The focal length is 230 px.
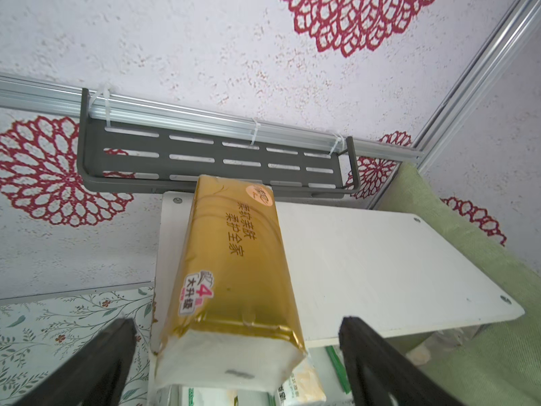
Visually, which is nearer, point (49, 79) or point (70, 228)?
point (49, 79)

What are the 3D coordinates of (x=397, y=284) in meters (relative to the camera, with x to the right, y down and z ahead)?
(0.153, 0.093, 0.300)

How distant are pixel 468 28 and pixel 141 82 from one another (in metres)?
0.566

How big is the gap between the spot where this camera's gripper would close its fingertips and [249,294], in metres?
0.040

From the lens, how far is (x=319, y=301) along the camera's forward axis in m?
0.236

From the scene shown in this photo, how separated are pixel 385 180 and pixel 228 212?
566 millimetres

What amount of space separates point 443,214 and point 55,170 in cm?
74.9

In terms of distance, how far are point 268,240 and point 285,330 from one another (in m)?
0.064

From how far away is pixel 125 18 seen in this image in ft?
0.895

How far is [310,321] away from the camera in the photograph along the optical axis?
0.217 m

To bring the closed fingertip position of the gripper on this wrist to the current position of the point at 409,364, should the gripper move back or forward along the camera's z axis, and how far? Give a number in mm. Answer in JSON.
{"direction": "back", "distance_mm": 25}

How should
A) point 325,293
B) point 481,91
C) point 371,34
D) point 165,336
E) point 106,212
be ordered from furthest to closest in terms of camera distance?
point 481,91 → point 106,212 → point 371,34 → point 325,293 → point 165,336

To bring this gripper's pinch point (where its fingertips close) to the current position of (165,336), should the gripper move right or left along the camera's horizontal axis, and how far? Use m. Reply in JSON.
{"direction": "left", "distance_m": 0.047}

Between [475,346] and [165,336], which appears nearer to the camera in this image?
[165,336]

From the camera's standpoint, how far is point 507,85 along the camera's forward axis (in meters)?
0.563

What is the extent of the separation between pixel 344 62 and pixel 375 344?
0.429 m

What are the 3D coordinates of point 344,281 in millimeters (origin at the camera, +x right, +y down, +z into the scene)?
(82, 83, 270)

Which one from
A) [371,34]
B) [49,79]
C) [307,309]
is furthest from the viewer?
[371,34]

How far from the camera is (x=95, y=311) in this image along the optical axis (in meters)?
0.453

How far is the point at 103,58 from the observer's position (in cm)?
28.8

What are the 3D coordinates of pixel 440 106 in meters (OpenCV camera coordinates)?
(0.354, -0.191, 0.527)

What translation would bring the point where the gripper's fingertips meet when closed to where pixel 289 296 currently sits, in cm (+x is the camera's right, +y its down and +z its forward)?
(2.3, 0.7, 5.5)

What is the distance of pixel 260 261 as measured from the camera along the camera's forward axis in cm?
15.9

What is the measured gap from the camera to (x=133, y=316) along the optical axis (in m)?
0.474

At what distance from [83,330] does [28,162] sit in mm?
320

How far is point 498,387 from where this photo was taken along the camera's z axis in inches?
16.26

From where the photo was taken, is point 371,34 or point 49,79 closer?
point 49,79
